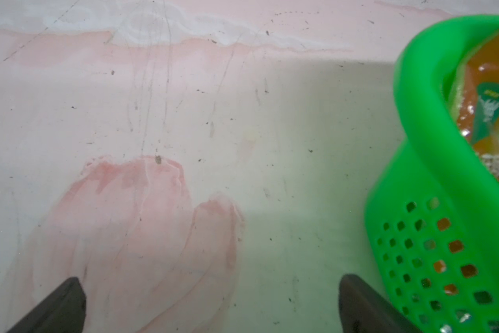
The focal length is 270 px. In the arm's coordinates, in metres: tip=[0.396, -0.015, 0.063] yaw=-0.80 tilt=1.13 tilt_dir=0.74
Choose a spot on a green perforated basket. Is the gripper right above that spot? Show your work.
Green perforated basket: pixel (473, 277)
Spot straight below the gripper: (205, 310)
Offset right in the image ≈ 0.088 m
Offset up in the image ≈ 0.003 m
Image right, in the arm's axes = (cos(yaw), sin(yaw)) = (cos(-0.80), sin(-0.80)) = (0.697, -0.717)
Image up, in the arm's axes = (-sin(yaw), cos(yaw)) = (0.717, 0.697)
Move = offset right * image right + offset up * image up = 0.088 * (0.697, -0.717) + 0.003 * (0.717, 0.697) = (0.063, -0.061) m
New position = tip + move = (0.396, -0.015) + (0.063, -0.061) = (0.459, -0.076) m
Length of the move = sqrt(0.063^2 + (-0.061)^2) = 0.088 m
Lined up (within 0.02 m)? 0.088 >= 0.02, so no
